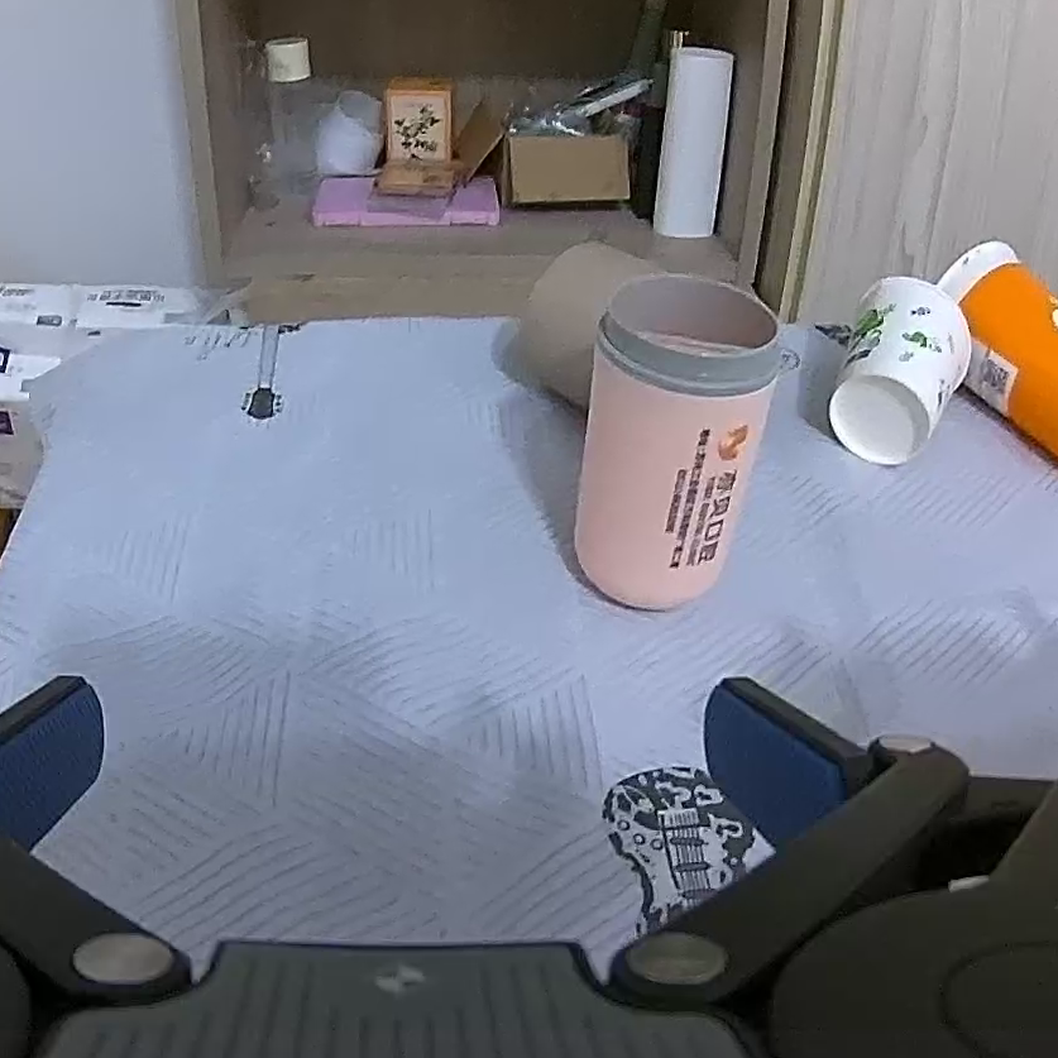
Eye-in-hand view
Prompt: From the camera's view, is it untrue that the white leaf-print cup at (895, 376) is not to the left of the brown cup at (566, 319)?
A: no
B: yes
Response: A: no

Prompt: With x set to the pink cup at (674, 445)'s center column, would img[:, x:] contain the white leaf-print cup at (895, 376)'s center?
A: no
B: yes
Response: B: yes

